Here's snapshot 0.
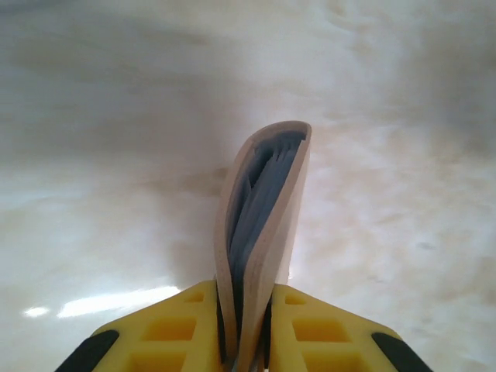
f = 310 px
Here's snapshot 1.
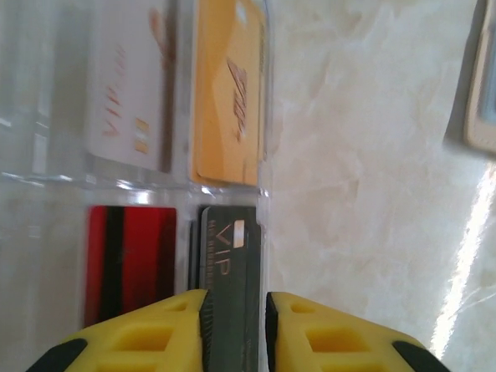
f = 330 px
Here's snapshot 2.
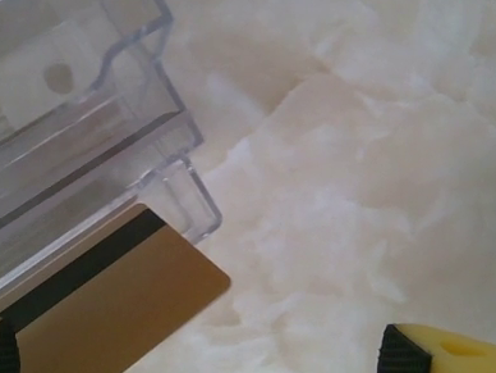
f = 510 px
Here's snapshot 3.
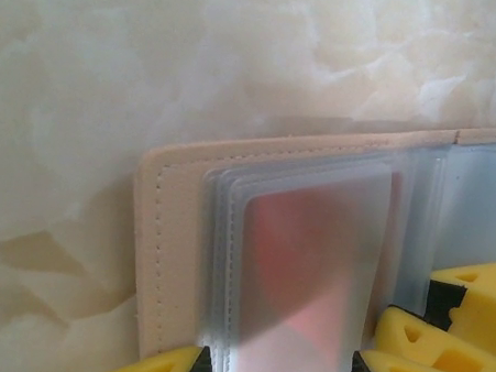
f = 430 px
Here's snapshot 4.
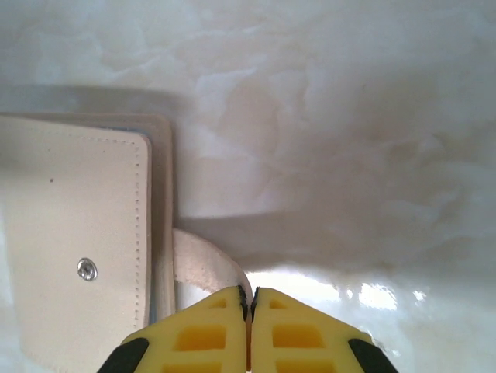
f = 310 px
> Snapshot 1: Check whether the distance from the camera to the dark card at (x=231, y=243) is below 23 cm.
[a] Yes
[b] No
a
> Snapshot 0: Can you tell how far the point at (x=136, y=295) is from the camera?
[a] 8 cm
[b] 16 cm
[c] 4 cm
b
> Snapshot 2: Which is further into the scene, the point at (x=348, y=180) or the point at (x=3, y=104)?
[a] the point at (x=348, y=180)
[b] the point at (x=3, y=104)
a
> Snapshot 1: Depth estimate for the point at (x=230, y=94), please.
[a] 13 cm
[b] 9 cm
a
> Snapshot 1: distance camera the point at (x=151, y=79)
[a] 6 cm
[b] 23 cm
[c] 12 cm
c
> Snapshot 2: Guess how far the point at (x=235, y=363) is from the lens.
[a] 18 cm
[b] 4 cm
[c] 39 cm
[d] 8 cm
a
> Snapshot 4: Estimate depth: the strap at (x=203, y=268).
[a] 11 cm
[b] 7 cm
a
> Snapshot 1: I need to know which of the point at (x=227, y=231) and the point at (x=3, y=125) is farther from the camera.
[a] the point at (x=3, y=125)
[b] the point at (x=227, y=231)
a
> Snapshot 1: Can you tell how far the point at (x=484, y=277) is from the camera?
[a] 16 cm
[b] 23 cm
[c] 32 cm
a
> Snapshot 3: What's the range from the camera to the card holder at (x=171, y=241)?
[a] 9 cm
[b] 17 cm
a
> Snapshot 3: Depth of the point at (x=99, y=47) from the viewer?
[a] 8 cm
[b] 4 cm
a
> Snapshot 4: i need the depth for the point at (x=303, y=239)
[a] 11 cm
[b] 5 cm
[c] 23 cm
a
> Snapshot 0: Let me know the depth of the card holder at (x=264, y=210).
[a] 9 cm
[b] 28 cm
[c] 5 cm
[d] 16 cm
a
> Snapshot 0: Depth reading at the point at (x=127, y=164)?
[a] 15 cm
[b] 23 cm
a
